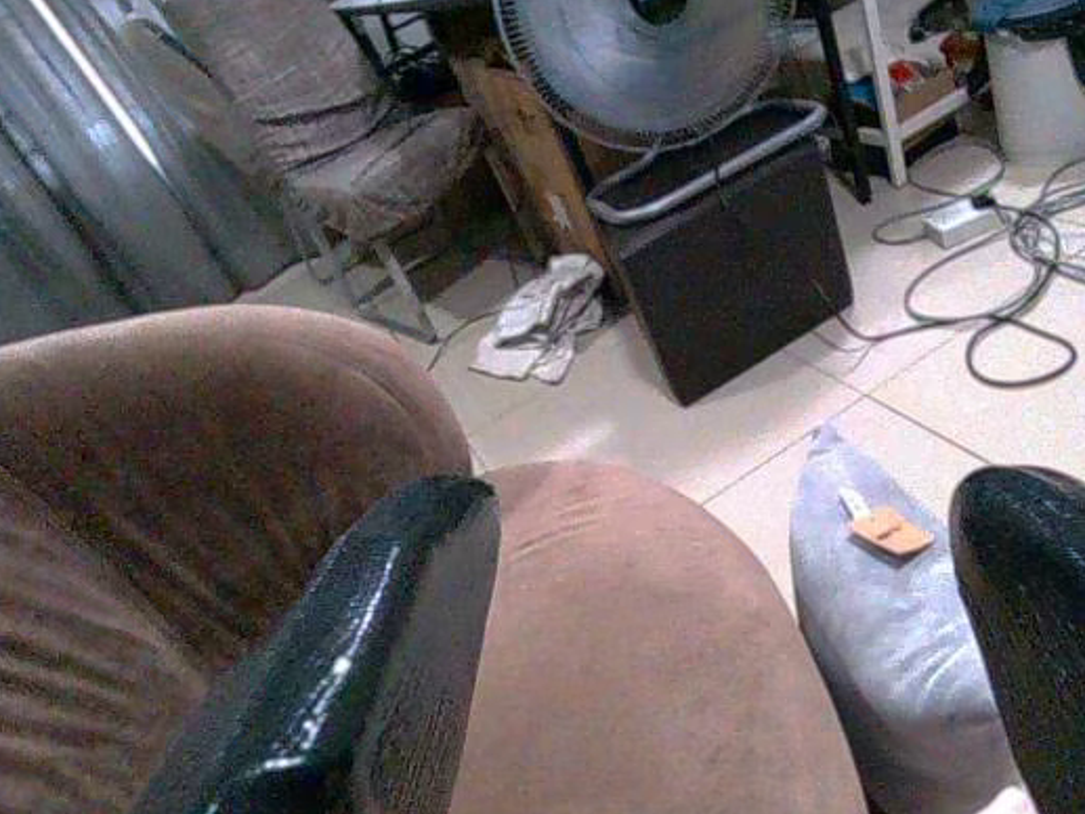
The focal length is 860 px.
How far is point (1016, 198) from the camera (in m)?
1.603
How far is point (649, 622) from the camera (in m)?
0.606
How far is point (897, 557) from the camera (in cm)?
59.8
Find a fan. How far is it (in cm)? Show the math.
Pixel: (645, 32)
Edges: (504, 38), (785, 38)
Size in the image = 785 - 504 = 281 px
Actual size ≈ 43.2 cm
Depth = focal length · actual size / size in the image = 860 · 43.2 / 281 = 132.2 cm
